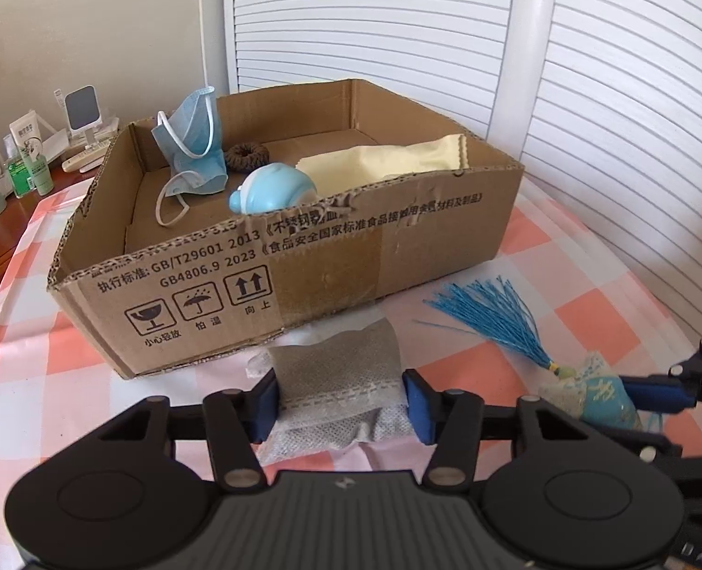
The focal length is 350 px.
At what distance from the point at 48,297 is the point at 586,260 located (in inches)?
16.90

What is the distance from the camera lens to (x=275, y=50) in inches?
24.69

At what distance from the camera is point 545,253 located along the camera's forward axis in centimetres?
24.0

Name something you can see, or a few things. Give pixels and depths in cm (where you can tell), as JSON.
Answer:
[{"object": "pale blue round toy", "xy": [274, 187], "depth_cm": 18.9}, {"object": "yellow cloth", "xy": [385, 162], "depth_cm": 25.1}, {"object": "pink checked tablecloth", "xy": [59, 376], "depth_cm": 15.2}, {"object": "brown hair tie", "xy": [246, 153]}, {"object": "cardboard box", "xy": [330, 260], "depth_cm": 16.0}, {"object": "blue face mask", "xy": [192, 138]}]

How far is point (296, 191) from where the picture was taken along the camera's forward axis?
19.2 cm

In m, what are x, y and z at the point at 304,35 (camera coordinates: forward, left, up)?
(0.550, 0.088, 0.489)

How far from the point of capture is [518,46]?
0.960ft

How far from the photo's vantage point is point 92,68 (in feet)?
1.710

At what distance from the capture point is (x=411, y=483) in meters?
0.055

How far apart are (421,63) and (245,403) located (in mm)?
515

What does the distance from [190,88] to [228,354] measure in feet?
2.925

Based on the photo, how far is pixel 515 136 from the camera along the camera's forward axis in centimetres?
36.4

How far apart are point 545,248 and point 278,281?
209mm

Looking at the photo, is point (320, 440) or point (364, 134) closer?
point (320, 440)

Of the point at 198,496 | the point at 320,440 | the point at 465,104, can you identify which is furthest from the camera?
the point at 465,104

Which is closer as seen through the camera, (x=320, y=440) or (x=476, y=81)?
(x=320, y=440)

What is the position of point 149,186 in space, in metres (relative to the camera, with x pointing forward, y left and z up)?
(0.275, 0.186, 0.092)

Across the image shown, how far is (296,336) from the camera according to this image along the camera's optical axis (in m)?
0.183
